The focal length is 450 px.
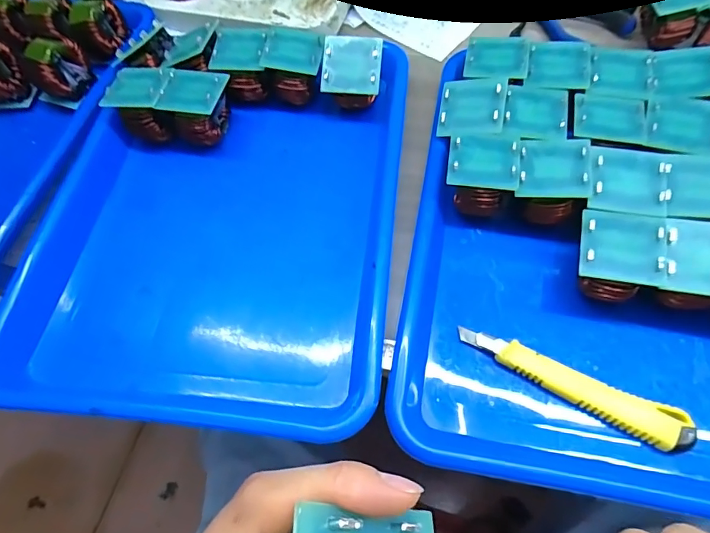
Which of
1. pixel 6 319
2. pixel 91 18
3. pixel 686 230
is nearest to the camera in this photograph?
pixel 686 230

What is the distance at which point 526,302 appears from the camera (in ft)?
0.973

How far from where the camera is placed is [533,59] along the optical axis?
34.0 centimetres

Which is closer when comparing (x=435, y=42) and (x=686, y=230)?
(x=686, y=230)

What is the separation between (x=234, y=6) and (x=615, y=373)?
456 mm

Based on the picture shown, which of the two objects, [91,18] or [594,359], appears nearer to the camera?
[594,359]

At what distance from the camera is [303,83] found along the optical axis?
379 millimetres

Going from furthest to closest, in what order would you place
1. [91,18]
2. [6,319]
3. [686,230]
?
[91,18] → [6,319] → [686,230]

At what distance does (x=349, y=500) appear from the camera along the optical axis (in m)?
0.112

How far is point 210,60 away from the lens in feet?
1.240

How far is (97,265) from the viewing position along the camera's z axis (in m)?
0.349

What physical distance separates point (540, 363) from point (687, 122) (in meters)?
0.199

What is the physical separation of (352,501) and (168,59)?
394 mm

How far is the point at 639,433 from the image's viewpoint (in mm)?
246

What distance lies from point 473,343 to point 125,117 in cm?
32.4

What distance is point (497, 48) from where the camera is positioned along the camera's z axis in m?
0.347

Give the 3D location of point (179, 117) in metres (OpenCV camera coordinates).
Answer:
(-0.140, -0.119, 0.367)

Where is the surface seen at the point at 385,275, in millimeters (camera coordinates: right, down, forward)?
(20, 6, 289)

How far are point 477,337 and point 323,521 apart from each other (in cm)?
19.4

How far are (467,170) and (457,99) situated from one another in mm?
68

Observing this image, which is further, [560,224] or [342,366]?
[560,224]

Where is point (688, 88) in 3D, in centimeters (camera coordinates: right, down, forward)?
(24.0, -12.7, 31.3)

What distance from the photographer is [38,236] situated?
326mm
